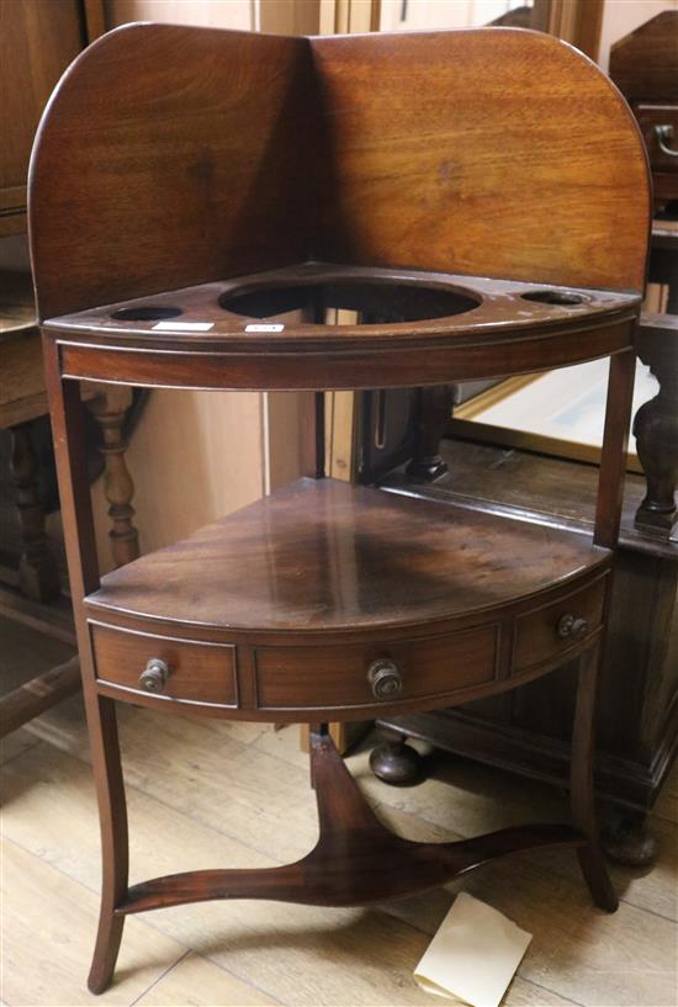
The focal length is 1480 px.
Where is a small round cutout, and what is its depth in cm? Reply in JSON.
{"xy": [146, 313], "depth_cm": 154.1}
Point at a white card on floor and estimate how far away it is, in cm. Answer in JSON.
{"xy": [472, 954], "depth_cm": 175.9}
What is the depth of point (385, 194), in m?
1.74
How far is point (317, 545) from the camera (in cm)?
171.3
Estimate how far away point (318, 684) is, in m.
1.53
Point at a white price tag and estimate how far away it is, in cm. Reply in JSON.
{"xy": [184, 326], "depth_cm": 142.0}
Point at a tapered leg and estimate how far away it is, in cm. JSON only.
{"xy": [93, 700], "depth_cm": 161.3}
